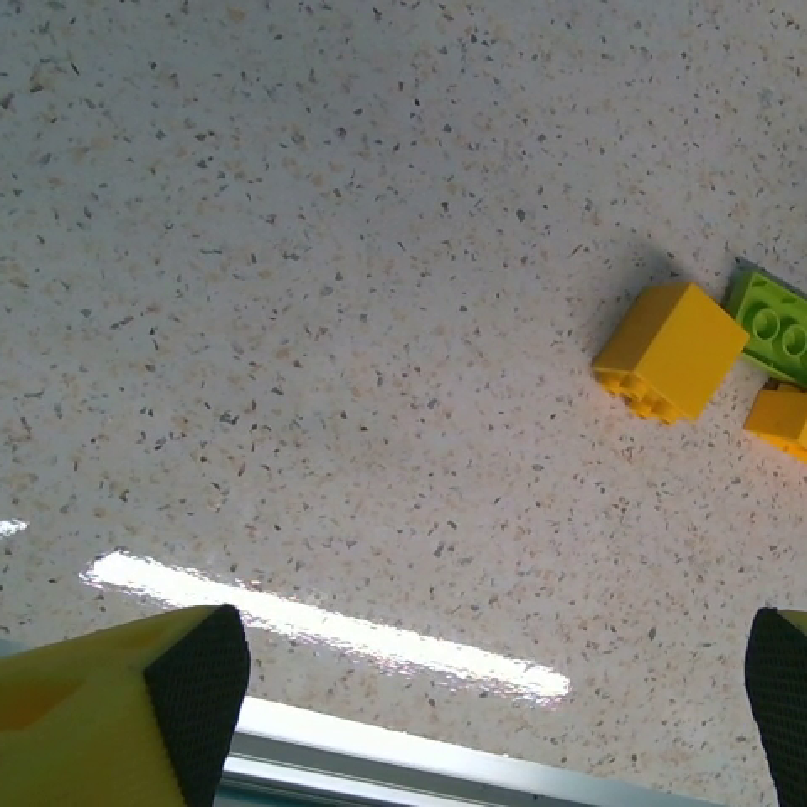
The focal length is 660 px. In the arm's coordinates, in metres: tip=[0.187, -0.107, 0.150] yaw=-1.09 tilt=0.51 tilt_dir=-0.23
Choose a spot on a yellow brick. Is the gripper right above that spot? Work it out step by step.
Yellow brick: at (673, 352)
Going straight down, the gripper lands at: (359, 466)
Error right in the picture: about 0.103 m
Error up in the picture: about 0.039 m
Picture right, in the arm's axes = (cos(yaw), sin(yaw)) = (cos(-1.09), sin(-1.09)) = (0.462, -0.887)
Picture up, in the arm's axes = (-sin(yaw), cos(yaw)) = (0.887, 0.462)
Move = error right * picture right + error up * picture up = 0.103 * (0.462, -0.887) + 0.039 * (0.887, 0.462) = (0.082, -0.073) m
Target = tip + move = (0.187, -0.107) + (0.082, -0.073) = (0.269, -0.180) m
Length of the move = sqrt(0.082^2 + (-0.073)^2) = 0.110 m
Lined up (within 0.02 m)? 0.110 >= 0.02, so no
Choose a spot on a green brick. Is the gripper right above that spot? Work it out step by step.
Green brick: at (799, 343)
Going straight down, the gripper lands at: (359, 466)
Error right in the picture: about 0.176 m
Error up in the picture: about 0.041 m
Picture right, in the arm's axes = (cos(yaw), sin(yaw)) = (cos(-1.09), sin(-1.09)) = (0.462, -0.887)
Picture up, in the arm's axes = (-sin(yaw), cos(yaw)) = (0.887, 0.462)
Move = error right * picture right + error up * picture up = 0.176 * (0.462, -0.887) + 0.041 * (0.887, 0.462) = (0.118, -0.137) m
Target = tip + move = (0.187, -0.107) + (0.118, -0.137) = (0.305, -0.244) m
Length of the move = sqrt(0.118^2 + (-0.137)^2) = 0.181 m
Lined up (within 0.02 m)? 0.181 >= 0.02, so no
